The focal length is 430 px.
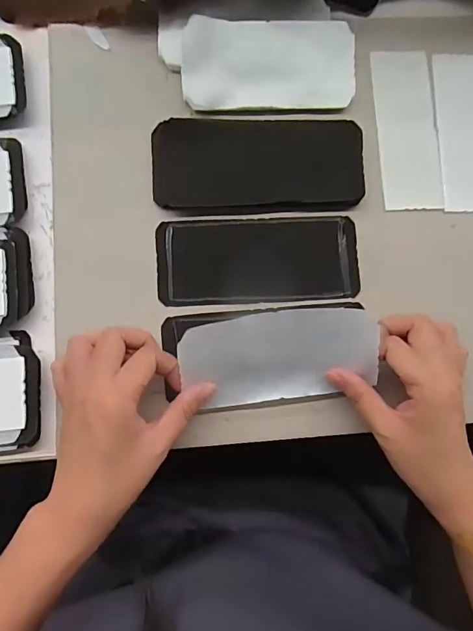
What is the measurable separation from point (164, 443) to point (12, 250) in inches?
7.47

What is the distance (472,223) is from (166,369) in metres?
0.284

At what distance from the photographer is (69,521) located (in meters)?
0.271

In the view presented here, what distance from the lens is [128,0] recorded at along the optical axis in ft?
1.152

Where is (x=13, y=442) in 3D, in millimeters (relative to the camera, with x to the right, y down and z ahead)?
(-162, 92, 315)

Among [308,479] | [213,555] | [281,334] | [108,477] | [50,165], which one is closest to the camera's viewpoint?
[213,555]

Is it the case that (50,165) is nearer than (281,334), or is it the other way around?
(281,334)

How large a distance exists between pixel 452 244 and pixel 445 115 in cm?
11.5

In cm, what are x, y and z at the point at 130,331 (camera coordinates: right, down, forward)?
(-7.7, 1.2, 31.8)

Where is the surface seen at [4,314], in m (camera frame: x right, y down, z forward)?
(-0.175, -0.001, 0.327)

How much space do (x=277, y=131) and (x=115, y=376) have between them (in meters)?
0.237

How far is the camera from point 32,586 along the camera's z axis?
25.9 cm

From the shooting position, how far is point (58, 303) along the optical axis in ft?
1.133

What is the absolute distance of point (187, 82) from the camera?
359 mm

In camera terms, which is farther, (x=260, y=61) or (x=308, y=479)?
(x=308, y=479)

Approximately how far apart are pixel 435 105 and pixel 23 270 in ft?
1.227

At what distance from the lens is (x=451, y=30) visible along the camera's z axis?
0.384 metres

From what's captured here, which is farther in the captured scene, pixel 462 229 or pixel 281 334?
pixel 462 229

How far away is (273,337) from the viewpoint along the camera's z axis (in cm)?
31.6

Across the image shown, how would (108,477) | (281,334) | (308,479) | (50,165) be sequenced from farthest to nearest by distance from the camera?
1. (308,479)
2. (50,165)
3. (281,334)
4. (108,477)

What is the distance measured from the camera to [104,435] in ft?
0.901

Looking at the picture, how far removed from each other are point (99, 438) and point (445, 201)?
0.333 metres

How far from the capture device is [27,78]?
1.174 ft
